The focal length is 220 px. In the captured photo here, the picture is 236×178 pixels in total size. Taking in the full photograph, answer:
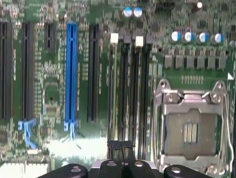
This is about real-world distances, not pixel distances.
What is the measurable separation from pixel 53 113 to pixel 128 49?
0.309 ft

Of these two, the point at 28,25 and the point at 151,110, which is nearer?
the point at 28,25

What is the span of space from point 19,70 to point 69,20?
0.223ft

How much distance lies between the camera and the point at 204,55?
211mm

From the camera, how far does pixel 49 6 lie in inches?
7.79

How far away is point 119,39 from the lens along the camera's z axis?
0.201 metres

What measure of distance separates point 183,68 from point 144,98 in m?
0.048

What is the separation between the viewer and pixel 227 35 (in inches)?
8.32

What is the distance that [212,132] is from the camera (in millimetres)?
216

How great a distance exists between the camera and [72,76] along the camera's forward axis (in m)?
0.201

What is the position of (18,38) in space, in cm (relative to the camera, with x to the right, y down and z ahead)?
(-9.4, -4.8, 19.9)

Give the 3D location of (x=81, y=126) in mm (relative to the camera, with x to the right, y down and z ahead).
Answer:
(-36, 36, 209)

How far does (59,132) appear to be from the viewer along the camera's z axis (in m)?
0.209

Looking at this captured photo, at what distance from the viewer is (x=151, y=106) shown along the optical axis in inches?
8.32

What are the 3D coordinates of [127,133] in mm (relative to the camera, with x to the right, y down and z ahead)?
(9, 43, 212)

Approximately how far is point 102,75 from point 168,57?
0.065m

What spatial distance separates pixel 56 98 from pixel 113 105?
5.6 cm

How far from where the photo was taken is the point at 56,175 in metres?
0.094

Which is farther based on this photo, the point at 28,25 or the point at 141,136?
the point at 141,136
